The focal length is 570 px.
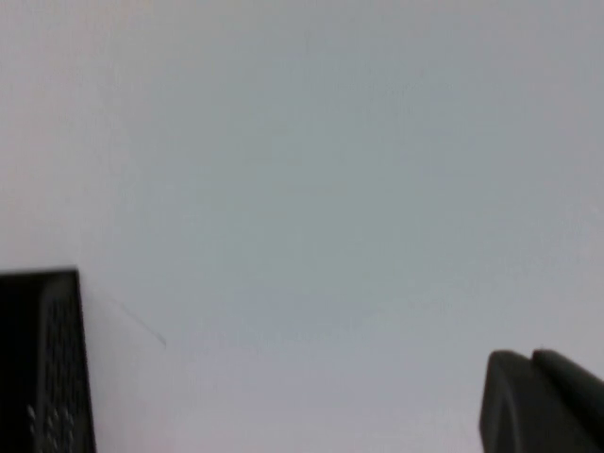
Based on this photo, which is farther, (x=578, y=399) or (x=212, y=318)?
(x=212, y=318)

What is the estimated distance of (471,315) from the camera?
0.56m

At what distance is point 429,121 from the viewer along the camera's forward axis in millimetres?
530

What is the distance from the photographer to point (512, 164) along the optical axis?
0.54m

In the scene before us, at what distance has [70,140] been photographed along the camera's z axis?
1.752 ft

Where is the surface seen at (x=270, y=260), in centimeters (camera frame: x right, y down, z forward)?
(-2.8, 2.1, 55.2)

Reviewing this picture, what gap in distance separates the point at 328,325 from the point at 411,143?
0.19m

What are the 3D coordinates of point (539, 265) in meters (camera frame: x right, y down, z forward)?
(0.230, 0.026, 0.553)

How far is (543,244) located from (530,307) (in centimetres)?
6.2

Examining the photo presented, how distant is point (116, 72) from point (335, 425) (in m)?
0.40

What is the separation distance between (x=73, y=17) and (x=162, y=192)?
17.1 cm

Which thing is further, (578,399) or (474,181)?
(474,181)

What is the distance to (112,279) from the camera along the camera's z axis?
0.56 m

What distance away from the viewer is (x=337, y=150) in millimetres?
535

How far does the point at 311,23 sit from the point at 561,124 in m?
0.25

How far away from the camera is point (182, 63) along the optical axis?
1.709 feet

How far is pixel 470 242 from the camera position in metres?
0.55

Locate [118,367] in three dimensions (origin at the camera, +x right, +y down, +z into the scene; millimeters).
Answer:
(-179, 127, 569)

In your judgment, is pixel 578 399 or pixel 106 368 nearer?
pixel 578 399

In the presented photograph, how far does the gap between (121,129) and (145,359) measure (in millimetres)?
223

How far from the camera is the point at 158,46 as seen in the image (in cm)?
51.8
